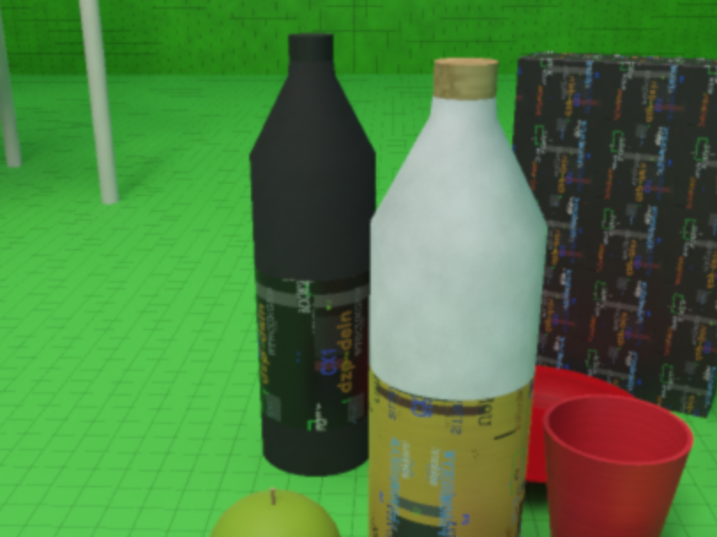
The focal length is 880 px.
Q1. How far is the spot at pixel (592, 113) located from the bottle seen at (313, 269)? Roughly is fine. Say it as you would aloud.
A1. Eleven inches

Q2. Work out how far the bottle seen at (313, 269) is from the camera's viewpoint. Roughly is fine. Say it as you would aloud.
A2. Twenty-three inches

Q3. I'm checking: the cup seen at (610, 491) further than 10 inches from the camera? (Y/N)
A3. Y

Q4. The spot at pixel (264, 341) or the spot at pixel (433, 269), which one's closer?
A4. The spot at pixel (433, 269)

Q5. Is it the case that the spot at pixel (350, 458) is closer to the camera than the spot at pixel (129, 166)? (Y/N)
A5. Y

Q6. what depth is the spot at pixel (239, 129) at
Roughly is fine. Say it as you would aloud.
A6. Eighty-one inches

Q7. depth of the spot at pixel (657, 384)
Roughly is fine. Say it as you would aloud.
A7. Twenty-nine inches

